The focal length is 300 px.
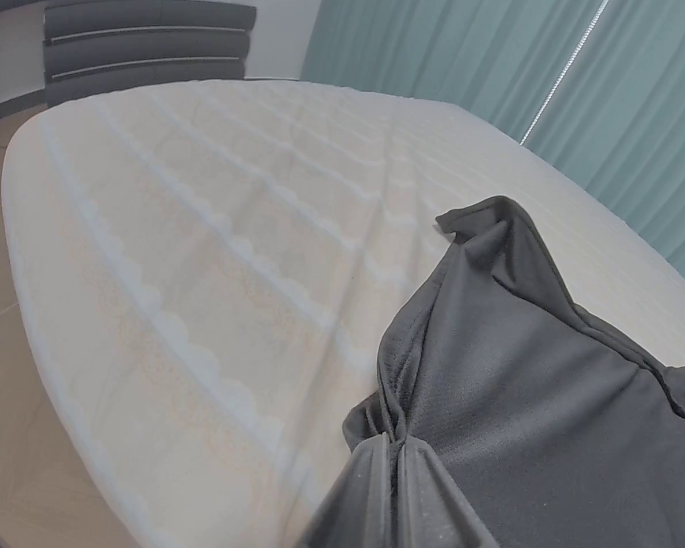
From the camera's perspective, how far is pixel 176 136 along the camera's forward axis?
312 millimetres

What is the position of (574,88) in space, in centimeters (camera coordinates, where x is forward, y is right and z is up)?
(100.8, 104.0, 90.7)

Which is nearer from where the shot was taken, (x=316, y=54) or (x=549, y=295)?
(x=549, y=295)

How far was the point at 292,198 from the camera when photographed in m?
0.28

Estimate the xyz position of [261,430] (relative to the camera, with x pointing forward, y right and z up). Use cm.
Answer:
(13.9, -4.3, -7.7)

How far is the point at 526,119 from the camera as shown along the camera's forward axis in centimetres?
122.9

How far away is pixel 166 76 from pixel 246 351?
1.94m

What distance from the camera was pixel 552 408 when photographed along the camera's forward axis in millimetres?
159

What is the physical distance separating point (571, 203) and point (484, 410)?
2.641ft

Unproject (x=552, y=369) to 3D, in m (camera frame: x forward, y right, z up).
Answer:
(0.185, 0.159, -0.073)

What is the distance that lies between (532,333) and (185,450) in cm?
24.8

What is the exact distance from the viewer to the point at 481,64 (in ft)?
4.11

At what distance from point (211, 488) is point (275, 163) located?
0.30 meters

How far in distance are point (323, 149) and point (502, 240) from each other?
0.25 metres

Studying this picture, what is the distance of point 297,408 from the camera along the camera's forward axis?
150mm

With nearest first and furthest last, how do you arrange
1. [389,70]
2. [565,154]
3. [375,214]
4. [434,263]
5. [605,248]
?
[434,263]
[375,214]
[605,248]
[565,154]
[389,70]

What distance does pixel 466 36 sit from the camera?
123.1cm

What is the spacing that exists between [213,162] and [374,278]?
0.21 metres

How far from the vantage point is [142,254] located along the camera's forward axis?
7.62 inches

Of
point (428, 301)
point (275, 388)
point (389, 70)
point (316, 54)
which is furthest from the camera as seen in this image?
point (316, 54)

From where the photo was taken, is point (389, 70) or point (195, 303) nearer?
point (195, 303)

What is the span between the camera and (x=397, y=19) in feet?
4.66

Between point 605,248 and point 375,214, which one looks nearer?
point 375,214
